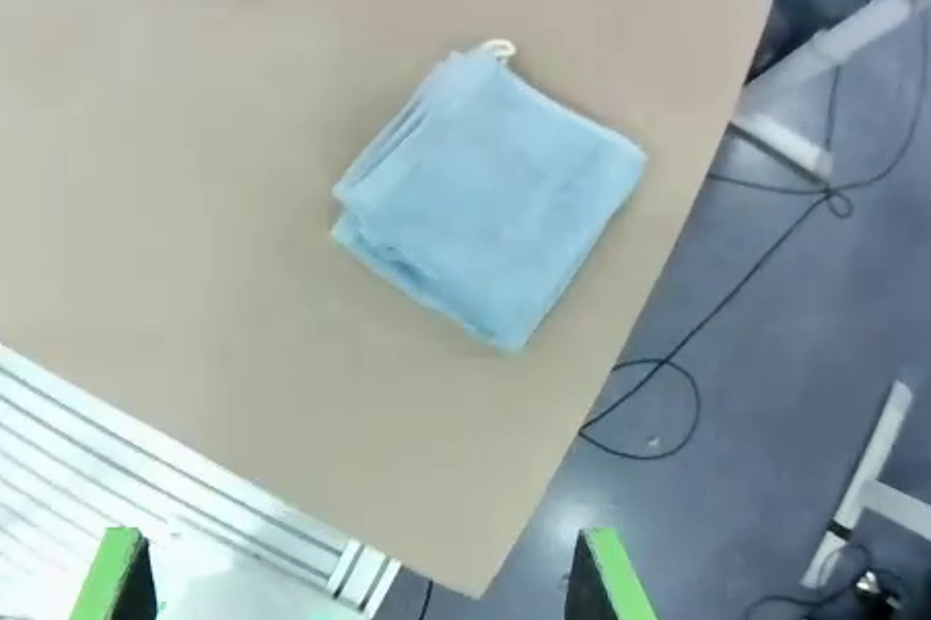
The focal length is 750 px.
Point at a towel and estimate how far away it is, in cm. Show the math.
Pixel: (485, 194)
Endpoints: (408, 293), (553, 101)
Size in pixels = √((553 - 408)² + (293 - 101)²) = 241 px
Real size ≈ 19.0 cm
Distance from the camera = focal length × real size / size in pixels = 750 × 19.0 / 241 = 59.1 cm
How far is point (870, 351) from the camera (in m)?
1.408
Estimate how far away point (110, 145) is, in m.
0.615
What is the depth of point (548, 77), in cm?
58.2
